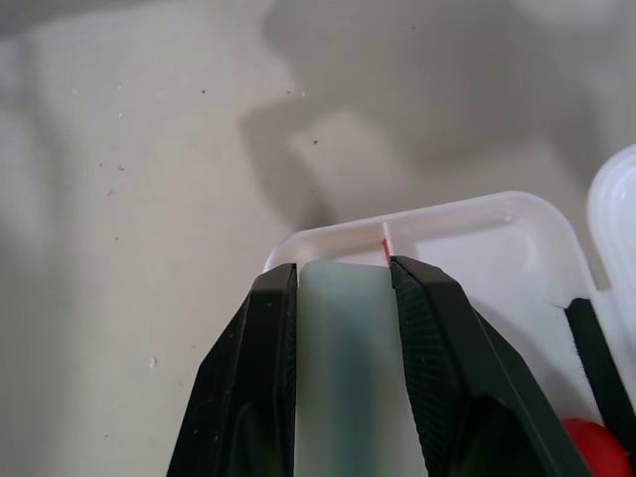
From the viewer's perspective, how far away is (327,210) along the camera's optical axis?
14.0cm

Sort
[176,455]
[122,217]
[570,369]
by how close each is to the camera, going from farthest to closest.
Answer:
[122,217], [570,369], [176,455]

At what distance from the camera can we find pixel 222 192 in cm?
14.8

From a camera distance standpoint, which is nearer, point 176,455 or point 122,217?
point 176,455

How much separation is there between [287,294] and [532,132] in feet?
0.357

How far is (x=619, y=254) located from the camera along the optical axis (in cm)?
10.6

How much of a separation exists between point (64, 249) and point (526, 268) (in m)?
0.164

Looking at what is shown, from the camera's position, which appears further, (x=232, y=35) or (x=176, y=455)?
(x=232, y=35)

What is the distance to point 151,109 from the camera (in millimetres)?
160

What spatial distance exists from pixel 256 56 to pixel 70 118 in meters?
0.083

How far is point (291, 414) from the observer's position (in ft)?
0.230

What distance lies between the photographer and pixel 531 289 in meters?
0.120

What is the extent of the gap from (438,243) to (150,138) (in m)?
0.117

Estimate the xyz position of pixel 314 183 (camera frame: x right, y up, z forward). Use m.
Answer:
(0.000, 0.020, 0.144)

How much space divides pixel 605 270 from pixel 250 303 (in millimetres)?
100

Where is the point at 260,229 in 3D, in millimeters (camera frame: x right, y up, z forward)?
(-19, 3, 142)

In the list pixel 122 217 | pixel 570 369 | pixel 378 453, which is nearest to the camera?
pixel 378 453

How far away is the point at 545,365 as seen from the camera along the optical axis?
0.115m

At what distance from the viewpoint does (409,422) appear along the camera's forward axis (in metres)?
0.086

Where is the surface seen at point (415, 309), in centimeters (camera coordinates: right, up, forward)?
(2.1, -1.4, 7.9)

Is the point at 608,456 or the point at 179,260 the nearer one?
the point at 608,456

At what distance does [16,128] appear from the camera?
0.164 metres

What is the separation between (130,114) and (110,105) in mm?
11
